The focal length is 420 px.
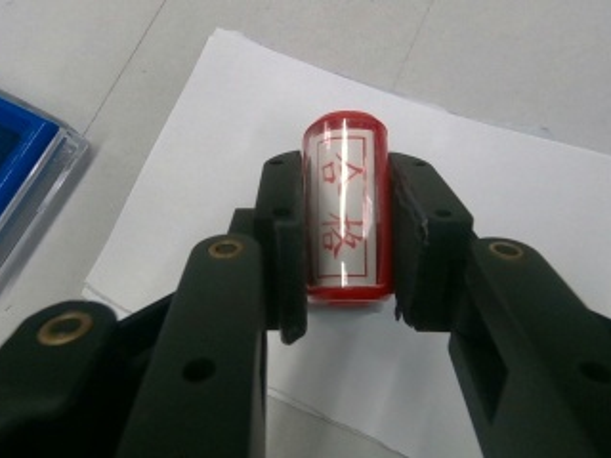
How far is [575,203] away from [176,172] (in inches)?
5.21

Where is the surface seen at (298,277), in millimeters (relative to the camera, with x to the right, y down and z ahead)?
(-1, 10, 87)

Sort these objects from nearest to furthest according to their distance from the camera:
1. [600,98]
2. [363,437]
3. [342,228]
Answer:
[342,228], [363,437], [600,98]

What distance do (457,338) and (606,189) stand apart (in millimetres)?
91

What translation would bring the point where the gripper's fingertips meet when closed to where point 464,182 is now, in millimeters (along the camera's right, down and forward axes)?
(45, -11, 27)

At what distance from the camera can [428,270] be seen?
84mm

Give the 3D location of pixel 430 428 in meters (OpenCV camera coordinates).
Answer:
(0.037, 0.059, 0.120)

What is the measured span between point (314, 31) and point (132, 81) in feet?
0.22

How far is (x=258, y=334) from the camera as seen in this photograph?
0.06m

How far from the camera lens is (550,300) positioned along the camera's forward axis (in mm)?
66

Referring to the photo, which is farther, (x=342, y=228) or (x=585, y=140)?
(x=585, y=140)

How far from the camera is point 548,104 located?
0.465 feet

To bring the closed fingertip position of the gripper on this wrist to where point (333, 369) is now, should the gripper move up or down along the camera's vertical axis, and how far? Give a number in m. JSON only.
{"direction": "down", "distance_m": 0.047}

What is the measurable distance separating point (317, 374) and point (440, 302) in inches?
2.07

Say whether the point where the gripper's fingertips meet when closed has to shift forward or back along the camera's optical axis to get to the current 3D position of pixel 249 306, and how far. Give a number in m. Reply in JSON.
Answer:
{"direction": "back", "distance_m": 0.041}

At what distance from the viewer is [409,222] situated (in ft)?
0.29

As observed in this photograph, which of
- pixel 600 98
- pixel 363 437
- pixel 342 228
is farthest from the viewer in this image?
pixel 600 98

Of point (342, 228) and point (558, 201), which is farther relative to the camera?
point (558, 201)

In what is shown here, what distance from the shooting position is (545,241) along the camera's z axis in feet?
0.43

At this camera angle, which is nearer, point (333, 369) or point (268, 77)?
point (333, 369)

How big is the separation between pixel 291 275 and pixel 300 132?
7.0 centimetres

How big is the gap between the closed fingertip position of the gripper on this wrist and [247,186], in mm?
42

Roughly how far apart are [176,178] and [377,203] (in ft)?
0.24

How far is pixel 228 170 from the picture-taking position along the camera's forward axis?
140 millimetres

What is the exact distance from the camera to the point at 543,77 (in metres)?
0.14

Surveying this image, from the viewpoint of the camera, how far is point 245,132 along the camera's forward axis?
5.61 inches

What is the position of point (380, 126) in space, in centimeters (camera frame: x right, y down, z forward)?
(1.9, -2.6, 10.6)
